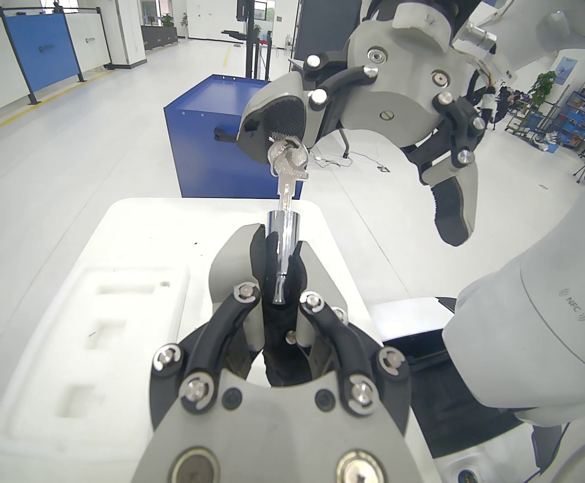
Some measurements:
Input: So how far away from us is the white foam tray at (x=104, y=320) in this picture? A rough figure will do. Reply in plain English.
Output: It's about 13 inches away.
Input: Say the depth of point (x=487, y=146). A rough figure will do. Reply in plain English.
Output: 155 inches from the camera.
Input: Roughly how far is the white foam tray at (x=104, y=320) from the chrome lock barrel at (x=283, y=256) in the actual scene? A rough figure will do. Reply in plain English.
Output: 15 inches
